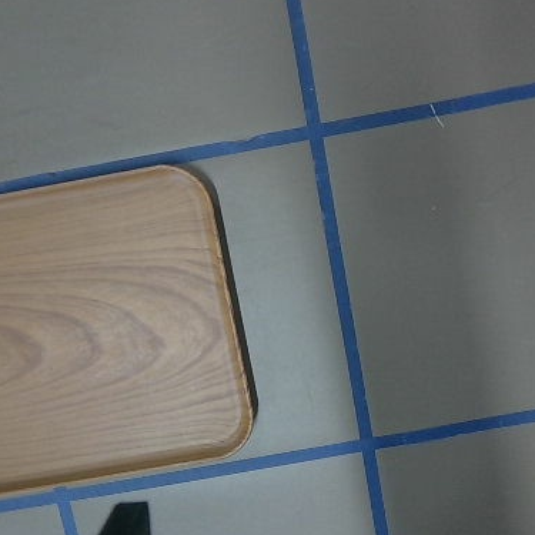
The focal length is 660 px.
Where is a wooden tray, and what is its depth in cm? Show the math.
Pixel: (40, 337)
Endpoints: (6, 195), (58, 480)
Apparent span = sqrt((58 - 6)**2 + (480 - 195)**2) = 290 px
Real span ~ 22.2 cm
Depth = focal length * real span / apparent span = 660 * 22.2 / 290 = 50.5 cm
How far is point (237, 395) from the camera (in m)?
0.50
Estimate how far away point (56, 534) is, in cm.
52.3
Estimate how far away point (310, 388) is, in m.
0.50
